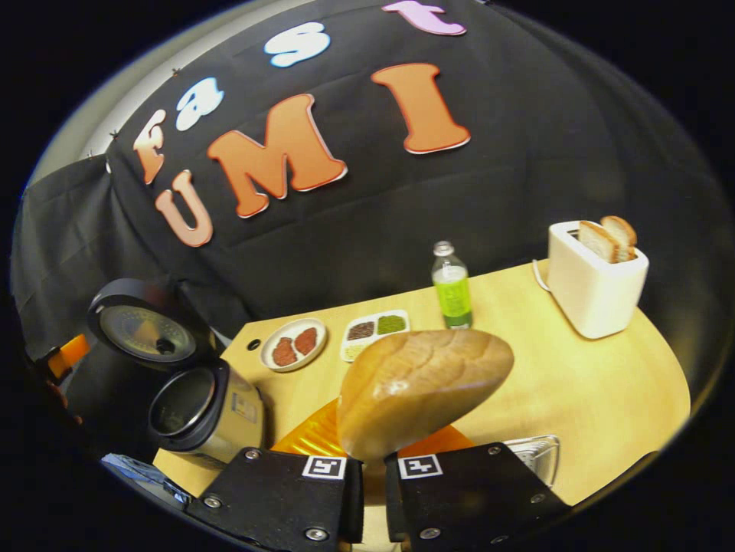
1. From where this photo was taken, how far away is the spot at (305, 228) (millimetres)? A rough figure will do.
About 634 mm
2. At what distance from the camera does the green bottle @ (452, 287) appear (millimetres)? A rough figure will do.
About 385 mm
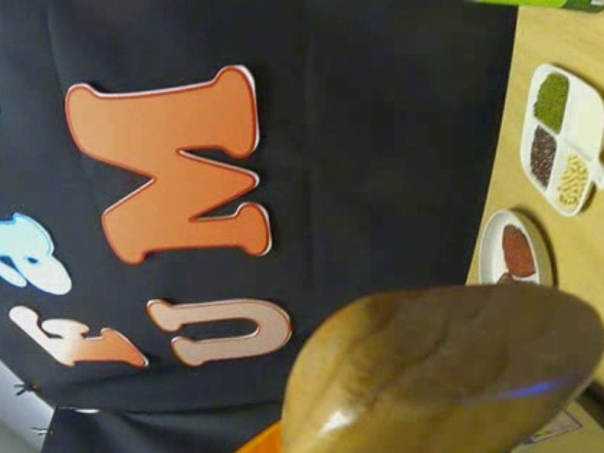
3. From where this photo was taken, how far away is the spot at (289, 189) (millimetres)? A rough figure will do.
About 722 mm
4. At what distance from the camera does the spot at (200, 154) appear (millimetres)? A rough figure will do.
About 681 mm
